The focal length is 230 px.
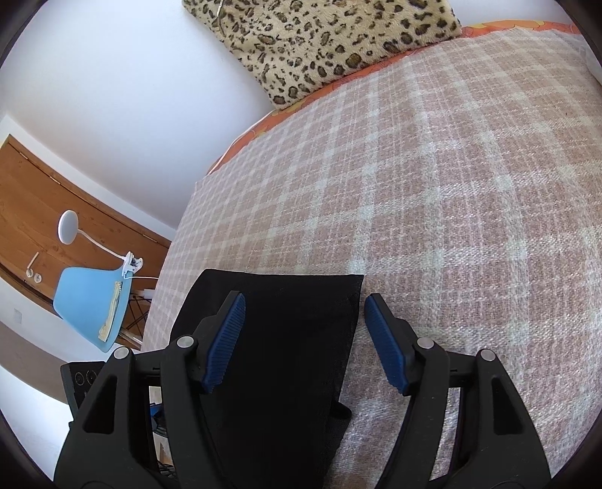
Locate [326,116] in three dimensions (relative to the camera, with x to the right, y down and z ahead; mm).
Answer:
(28, -148, 259)

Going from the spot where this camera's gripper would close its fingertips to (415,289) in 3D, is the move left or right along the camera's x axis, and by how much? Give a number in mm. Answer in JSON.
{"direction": "right", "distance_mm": 58}

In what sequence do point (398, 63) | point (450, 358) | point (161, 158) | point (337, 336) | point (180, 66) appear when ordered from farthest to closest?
point (161, 158)
point (180, 66)
point (398, 63)
point (337, 336)
point (450, 358)

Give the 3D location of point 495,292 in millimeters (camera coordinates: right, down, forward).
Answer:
(90, 26, 79)

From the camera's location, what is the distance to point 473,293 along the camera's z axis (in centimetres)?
8.7

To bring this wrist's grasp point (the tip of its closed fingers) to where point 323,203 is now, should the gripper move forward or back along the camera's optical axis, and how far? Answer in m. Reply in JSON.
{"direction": "forward", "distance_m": 0.061}

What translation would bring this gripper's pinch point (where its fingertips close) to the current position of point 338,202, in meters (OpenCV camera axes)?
(0.026, -0.063, 0.049)

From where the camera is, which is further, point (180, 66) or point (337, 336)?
point (180, 66)

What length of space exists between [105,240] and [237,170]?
1.445m

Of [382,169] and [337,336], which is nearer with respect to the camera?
[337,336]

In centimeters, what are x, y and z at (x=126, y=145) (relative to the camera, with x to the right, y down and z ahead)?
(-76.0, -39.4, 73.5)

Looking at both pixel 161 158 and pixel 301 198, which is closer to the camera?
pixel 301 198

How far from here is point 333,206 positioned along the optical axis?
18.0cm

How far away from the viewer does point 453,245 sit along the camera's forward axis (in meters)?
0.104

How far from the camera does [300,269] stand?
173 millimetres

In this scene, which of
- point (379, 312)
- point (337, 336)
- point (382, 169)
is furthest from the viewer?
point (382, 169)

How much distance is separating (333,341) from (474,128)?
6.63 inches

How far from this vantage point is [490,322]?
0.075 meters

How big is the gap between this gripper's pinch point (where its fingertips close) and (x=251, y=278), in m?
0.072

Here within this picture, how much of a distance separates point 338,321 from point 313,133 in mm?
218

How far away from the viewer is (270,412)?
111 mm

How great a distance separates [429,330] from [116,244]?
1.744 m

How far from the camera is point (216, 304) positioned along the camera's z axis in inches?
7.74

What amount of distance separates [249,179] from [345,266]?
0.229 meters

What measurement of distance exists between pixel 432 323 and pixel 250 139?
0.459 m

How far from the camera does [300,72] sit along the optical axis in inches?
12.37

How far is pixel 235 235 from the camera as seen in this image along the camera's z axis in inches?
10.76
